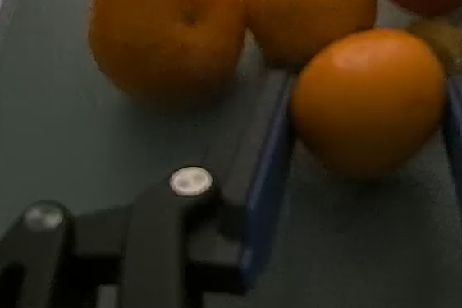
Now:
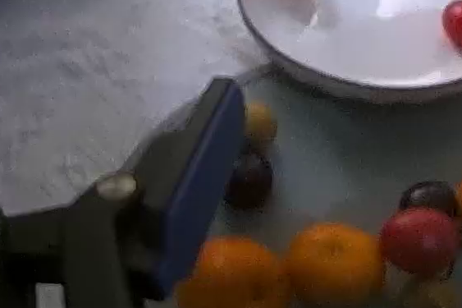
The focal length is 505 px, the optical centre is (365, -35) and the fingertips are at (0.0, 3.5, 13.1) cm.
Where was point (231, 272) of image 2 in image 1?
out of view
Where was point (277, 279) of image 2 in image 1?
out of view
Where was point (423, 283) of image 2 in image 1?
[430, 23]
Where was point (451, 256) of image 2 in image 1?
out of view
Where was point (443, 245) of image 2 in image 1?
out of view
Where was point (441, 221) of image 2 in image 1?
out of view
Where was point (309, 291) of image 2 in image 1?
[272, 32]
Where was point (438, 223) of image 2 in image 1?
out of view
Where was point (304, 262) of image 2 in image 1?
out of view
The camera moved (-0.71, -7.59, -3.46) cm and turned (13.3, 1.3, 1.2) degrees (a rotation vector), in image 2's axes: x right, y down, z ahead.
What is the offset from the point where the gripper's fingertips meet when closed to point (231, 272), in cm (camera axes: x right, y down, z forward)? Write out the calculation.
Same point in image 1: out of view, so can't triangulate
Depth ≈ 14.8 cm
Right of the camera ≈ -4.7 cm
Down from the camera ≈ 10.7 cm
Offset = (right, down, depth) − fingertips = (-4.7, 10.7, 14.8) − (0.0, 3.5, 13.1) = (-4.7, 7.2, 1.7) cm
If I closed now, would that point be between the fingertips? no
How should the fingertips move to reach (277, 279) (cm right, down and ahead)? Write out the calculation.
Same point in image 1: out of view, so can't triangulate
Depth ≈ 15.7 cm
Right of the camera ≈ -3.2 cm
Down from the camera ≈ 11.5 cm
Offset = (right, down, depth) − fingertips = (-3.2, 11.5, 15.7) − (0.0, 3.5, 13.1) = (-3.2, 8.0, 2.6) cm
If I closed now, would that point be between the fingertips? no
